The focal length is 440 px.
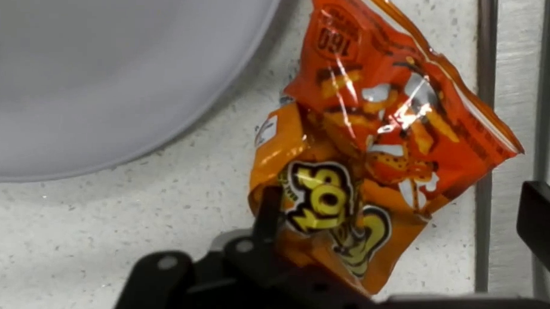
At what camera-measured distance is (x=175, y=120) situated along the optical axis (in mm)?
196

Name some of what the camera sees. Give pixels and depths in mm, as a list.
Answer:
- orange snack bag (370,139): 148 mm

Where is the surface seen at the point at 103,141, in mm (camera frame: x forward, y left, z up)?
(208, 77, 6)

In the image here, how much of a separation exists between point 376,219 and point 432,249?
0.10m

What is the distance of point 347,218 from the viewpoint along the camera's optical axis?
0.16m

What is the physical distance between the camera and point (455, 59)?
188mm

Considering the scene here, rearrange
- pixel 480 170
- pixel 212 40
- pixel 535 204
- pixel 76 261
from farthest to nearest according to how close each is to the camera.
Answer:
pixel 76 261 → pixel 212 40 → pixel 480 170 → pixel 535 204

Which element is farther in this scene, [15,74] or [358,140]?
[15,74]

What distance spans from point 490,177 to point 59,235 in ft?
0.76

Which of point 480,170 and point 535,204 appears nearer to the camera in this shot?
point 535,204

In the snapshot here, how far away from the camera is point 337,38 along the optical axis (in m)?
0.14

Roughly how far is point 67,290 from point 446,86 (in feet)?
0.78

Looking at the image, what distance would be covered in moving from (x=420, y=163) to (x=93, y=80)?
144 mm

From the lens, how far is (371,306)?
0.08m

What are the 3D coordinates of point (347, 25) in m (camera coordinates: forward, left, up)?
(0.145, -0.025, 0.044)

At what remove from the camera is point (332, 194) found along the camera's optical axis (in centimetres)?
16.0

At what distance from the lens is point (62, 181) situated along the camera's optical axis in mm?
232

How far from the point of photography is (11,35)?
193 millimetres
